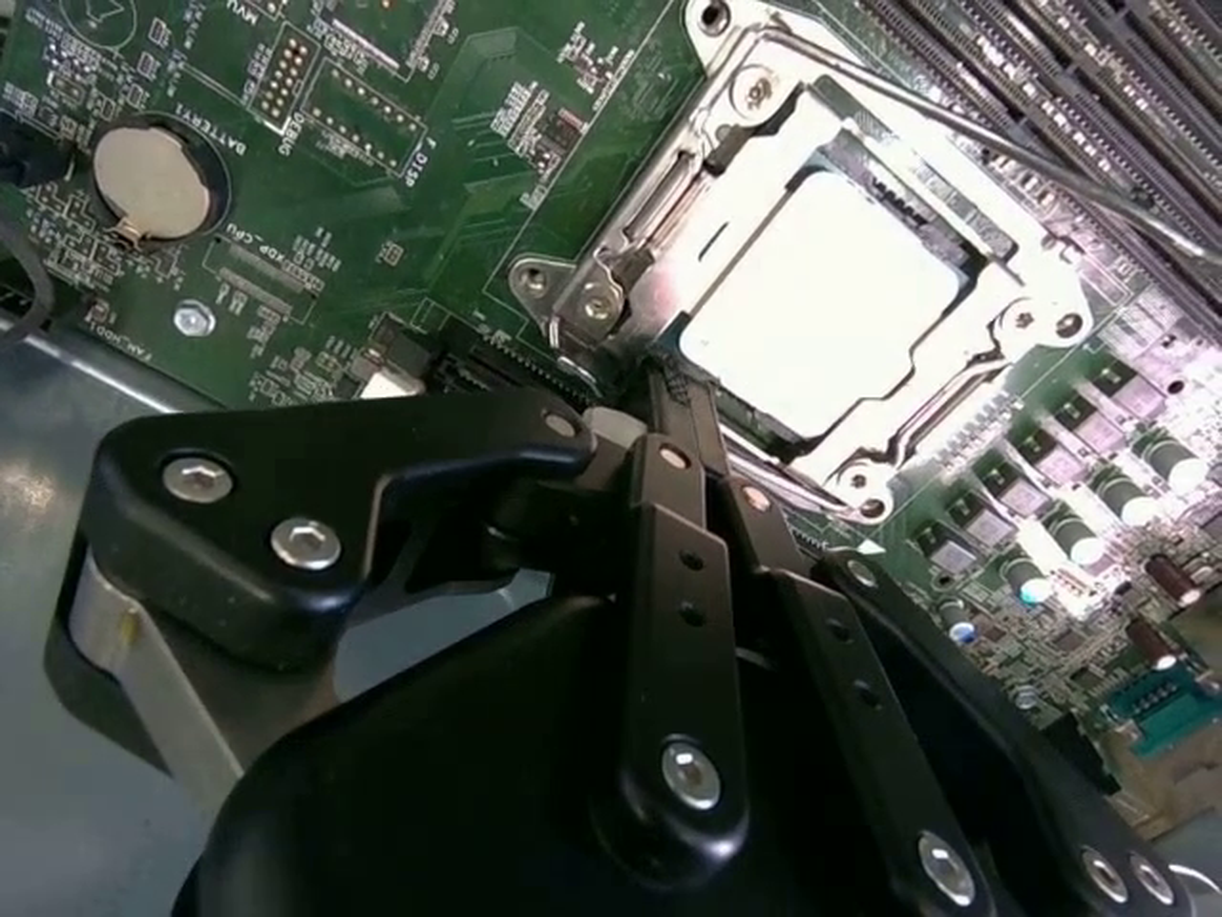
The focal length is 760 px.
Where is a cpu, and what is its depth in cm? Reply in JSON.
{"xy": [825, 287], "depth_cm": 14.3}
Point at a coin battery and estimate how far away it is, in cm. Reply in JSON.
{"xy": [151, 182], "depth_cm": 13.6}
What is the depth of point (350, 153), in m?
0.139
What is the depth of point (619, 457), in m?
0.125
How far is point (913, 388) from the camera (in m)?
0.158
